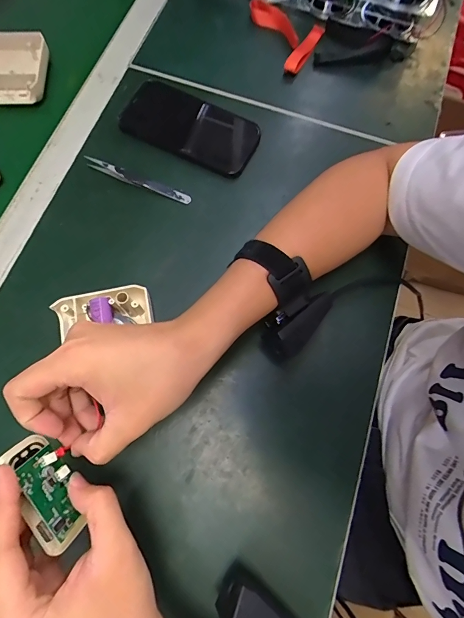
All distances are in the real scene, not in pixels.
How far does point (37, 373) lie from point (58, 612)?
134mm

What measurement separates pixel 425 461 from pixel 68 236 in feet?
1.464

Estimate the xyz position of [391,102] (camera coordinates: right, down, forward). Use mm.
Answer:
(201, -261, 437)

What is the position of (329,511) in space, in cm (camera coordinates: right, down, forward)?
(9.0, 18.6, 32.1)

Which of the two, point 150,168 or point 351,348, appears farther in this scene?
point 150,168

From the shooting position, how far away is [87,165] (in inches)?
15.58

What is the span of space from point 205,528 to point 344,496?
130 millimetres

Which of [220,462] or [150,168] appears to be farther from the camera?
[150,168]

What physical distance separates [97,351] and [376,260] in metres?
0.289

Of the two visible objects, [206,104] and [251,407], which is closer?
[251,407]

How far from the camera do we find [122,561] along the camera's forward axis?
22.4 centimetres

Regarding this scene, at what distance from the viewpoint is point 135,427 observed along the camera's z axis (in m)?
0.237

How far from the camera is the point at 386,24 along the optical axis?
459 mm

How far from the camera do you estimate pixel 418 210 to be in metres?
0.284

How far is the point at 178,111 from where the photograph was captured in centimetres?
42.5

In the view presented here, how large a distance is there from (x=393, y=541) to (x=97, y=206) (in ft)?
1.687

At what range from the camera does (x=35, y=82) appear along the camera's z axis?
41.7cm

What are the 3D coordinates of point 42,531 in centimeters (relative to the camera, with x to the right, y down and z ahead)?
(-12.3, 14.5, 22.9)

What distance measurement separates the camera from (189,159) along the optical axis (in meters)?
0.416

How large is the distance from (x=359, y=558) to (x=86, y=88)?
66.6cm

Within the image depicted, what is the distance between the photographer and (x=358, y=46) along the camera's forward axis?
0.486m
